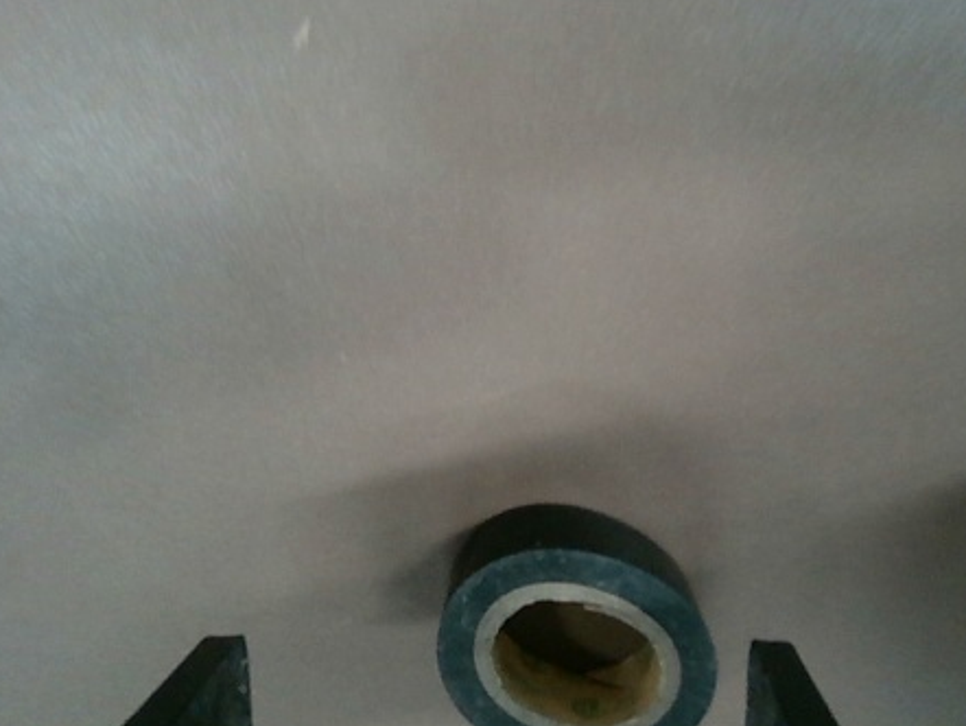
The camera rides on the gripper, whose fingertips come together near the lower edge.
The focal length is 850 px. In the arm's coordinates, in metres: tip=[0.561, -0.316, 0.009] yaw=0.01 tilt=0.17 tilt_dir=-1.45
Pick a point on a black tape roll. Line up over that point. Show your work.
Black tape roll: pixel (575, 650)
Where the gripper would land: (497, 695)
Error right in the image: about 0.015 m
Error up in the image: about 0.001 m
Image right, in the arm's axes = (cos(yaw), sin(yaw)) = (cos(0.01), sin(0.01)) = (1.000, 0.010)
Image up, in the arm's axes = (-sin(yaw), cos(yaw)) = (-0.010, 1.000)
Move = error right * image right + error up * image up = 0.015 * (1.000, 0.010) + 0.001 * (-0.010, 1.000) = (0.015, 0.001) m
Goal = tip + move = (0.561, -0.316) + (0.015, 0.001) = (0.576, -0.315) m
Length of the move = sqrt(0.015^2 + 0.001^2) = 0.015 m
Lined up before moving (within 0.02 m)? 0.015 < 0.02, so yes
